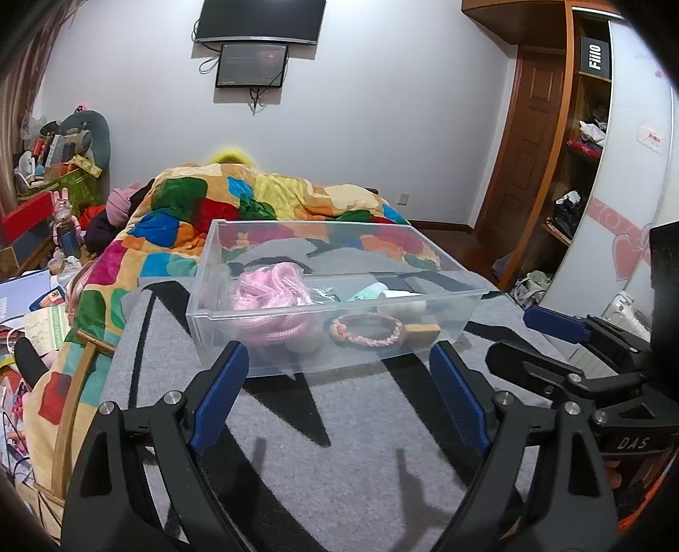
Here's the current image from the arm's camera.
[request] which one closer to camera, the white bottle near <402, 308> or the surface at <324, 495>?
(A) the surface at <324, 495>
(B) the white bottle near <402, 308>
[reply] A
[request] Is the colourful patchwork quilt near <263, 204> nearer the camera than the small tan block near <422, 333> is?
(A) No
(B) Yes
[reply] A
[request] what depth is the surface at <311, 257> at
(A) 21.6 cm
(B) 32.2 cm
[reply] B
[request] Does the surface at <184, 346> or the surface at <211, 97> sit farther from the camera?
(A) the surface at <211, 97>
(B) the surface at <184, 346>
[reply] A
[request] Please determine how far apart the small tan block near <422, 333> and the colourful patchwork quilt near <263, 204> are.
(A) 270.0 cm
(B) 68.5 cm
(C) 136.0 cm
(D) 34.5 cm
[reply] B
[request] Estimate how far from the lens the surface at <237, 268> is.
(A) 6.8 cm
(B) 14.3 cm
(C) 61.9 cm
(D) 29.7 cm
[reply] D
